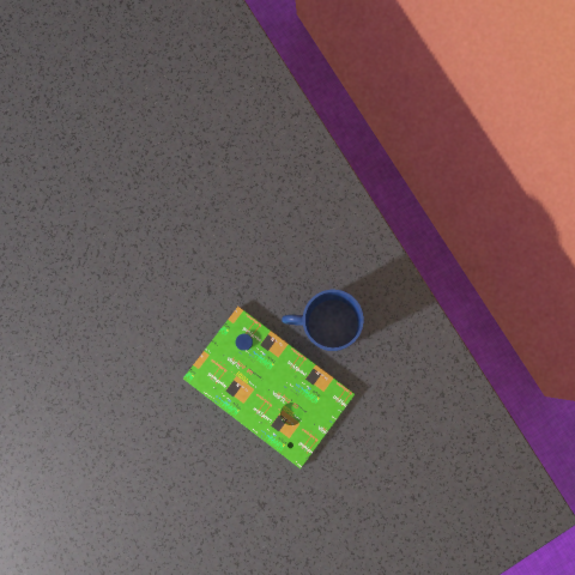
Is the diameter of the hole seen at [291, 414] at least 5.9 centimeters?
Nope.

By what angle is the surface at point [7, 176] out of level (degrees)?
0 deg.

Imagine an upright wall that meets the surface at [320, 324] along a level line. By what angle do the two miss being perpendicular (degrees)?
0 deg.

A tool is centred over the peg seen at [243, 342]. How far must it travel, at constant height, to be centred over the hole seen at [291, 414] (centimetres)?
11.4 centimeters.

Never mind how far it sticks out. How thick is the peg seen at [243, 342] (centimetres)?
2.2 centimeters.

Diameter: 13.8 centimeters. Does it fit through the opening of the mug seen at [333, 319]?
Nope.

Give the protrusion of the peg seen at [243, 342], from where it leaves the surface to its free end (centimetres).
0.9 centimeters.

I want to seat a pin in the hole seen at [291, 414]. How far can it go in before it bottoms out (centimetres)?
1.2 centimeters.

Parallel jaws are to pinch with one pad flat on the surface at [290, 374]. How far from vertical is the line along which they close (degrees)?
0 deg.

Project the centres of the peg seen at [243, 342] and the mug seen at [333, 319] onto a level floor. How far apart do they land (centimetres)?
12.1 centimeters.

